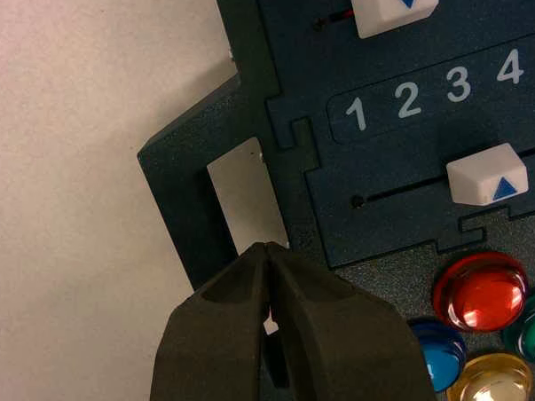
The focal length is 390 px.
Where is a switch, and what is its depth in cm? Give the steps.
Pixel: (489, 174)
Endpoints: (479, 153), (495, 202)
Size in pixels = √((495 - 479)² + (202 - 153)²) = 52 px
Real size ≈ 1.5 cm
Distance = focal length · real size / size in pixels = 390 · 1.5 / 52 = 11.2 cm
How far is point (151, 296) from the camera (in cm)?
23.8
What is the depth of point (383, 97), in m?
0.107
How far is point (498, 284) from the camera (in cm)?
12.5
